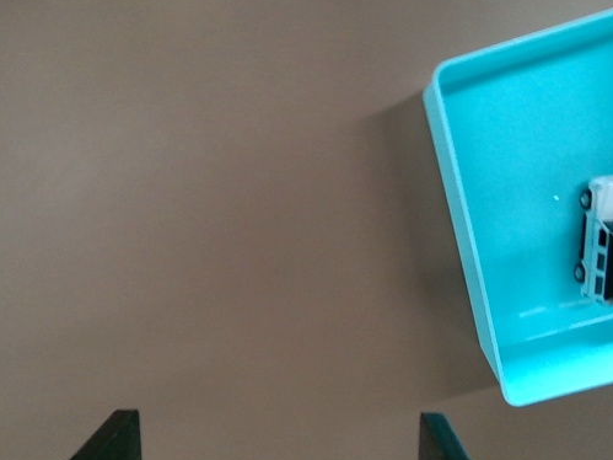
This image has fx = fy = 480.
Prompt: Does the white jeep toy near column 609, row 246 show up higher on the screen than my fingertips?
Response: Yes.

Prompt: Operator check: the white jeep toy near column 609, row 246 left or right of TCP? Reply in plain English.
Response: That's right.

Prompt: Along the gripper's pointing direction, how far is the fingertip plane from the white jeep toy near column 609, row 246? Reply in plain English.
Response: 11.9 inches from the fingertips.

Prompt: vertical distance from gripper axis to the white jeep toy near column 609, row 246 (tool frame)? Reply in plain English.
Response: Around 1.1 inches up, I think.

